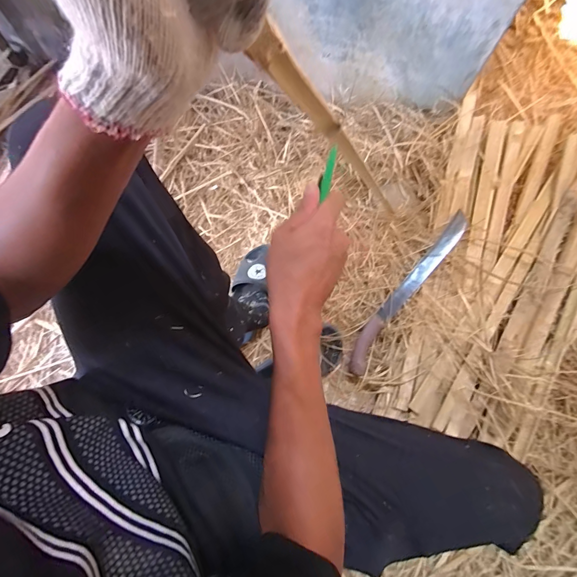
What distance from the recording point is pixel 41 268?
0.24 meters

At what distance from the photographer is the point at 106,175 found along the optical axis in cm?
19.9

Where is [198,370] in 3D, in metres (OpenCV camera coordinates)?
(-0.101, 0.092, 0.378)

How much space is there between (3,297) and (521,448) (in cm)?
82.0

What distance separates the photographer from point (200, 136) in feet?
3.02

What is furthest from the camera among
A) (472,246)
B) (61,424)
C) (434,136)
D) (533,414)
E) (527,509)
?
(434,136)

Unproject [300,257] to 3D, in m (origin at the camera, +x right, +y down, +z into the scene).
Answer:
(0.011, -0.028, 0.300)

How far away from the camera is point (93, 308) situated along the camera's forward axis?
12.96 inches

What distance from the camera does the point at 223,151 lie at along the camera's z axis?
2.987 feet

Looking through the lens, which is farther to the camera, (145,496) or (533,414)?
(533,414)

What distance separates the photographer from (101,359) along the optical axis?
366 mm

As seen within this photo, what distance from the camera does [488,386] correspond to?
65.8 cm

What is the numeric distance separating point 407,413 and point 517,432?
0.648 ft

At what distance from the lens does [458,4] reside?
629 mm

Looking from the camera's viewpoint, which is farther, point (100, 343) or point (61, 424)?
point (100, 343)

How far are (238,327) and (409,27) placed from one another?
27.78 inches

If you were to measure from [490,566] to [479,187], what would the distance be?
0.76 meters

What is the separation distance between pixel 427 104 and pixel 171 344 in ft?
2.76

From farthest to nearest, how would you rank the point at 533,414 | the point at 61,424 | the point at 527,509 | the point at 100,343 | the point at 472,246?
the point at 472,246
the point at 533,414
the point at 527,509
the point at 100,343
the point at 61,424

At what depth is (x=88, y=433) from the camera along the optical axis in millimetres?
305

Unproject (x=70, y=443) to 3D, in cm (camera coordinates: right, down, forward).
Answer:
(-18.9, 13.4, 28.9)

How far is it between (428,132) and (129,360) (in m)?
0.81

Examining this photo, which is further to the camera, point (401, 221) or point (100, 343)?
point (401, 221)
